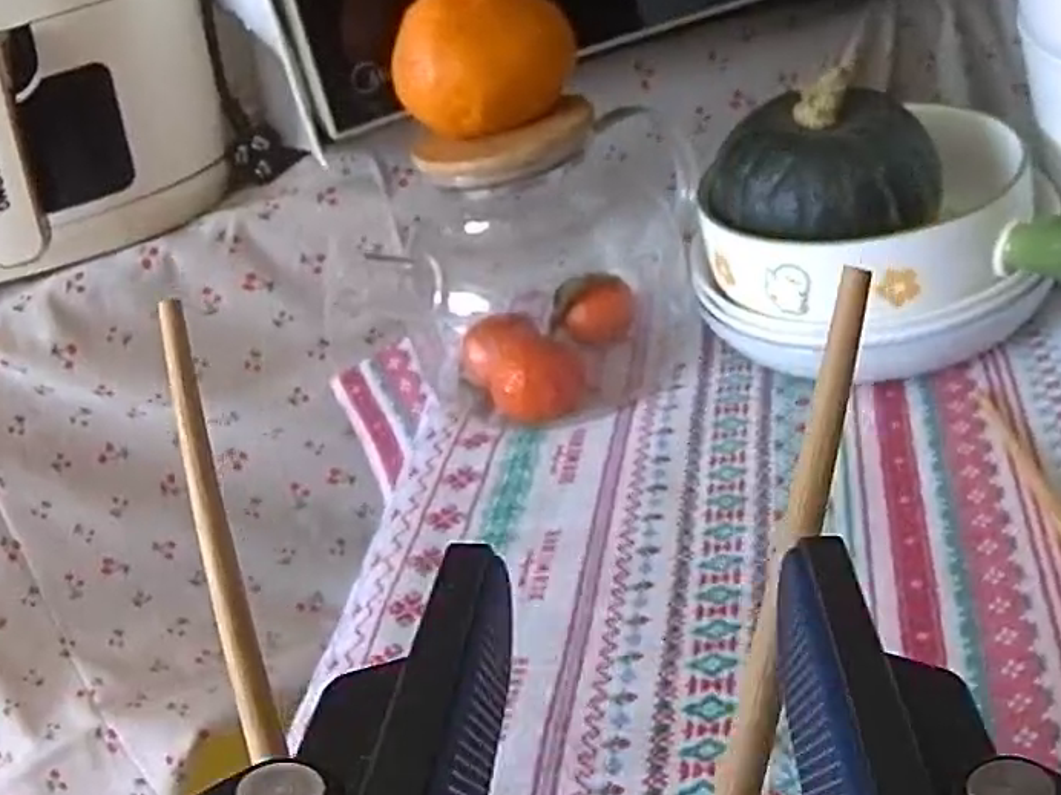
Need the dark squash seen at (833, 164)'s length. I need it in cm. Around 10.0 centimetres
